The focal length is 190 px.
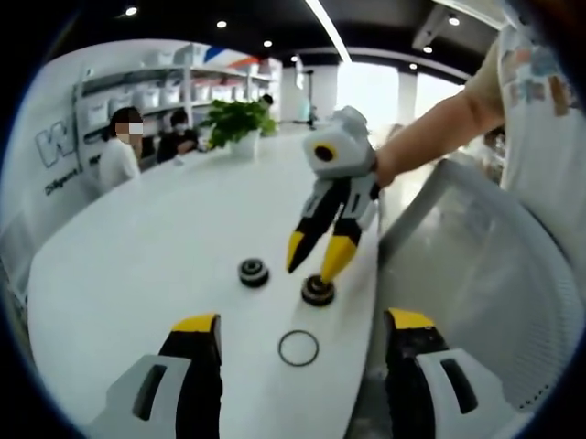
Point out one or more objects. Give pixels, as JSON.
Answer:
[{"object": "ring", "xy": [298, 347]}]

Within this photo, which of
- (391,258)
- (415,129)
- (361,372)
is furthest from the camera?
(391,258)

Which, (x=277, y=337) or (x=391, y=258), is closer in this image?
(x=277, y=337)

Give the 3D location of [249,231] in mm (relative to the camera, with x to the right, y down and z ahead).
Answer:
(-94, 13, 364)

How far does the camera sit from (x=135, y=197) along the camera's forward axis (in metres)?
0.543

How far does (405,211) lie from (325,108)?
5097 millimetres

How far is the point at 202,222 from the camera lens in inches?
15.36

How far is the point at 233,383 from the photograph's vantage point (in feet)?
0.463

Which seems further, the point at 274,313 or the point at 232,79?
the point at 232,79

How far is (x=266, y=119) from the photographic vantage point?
798 millimetres

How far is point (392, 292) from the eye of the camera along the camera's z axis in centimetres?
27.8

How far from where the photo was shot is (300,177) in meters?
0.607

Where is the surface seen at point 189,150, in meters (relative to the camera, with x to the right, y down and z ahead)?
(-1.054, -0.722, 1.574)

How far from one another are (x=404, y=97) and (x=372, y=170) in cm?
532.0

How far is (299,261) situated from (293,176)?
1.482 feet

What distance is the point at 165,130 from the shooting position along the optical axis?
1964 millimetres

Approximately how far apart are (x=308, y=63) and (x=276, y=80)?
1.192 meters

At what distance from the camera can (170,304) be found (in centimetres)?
21.5
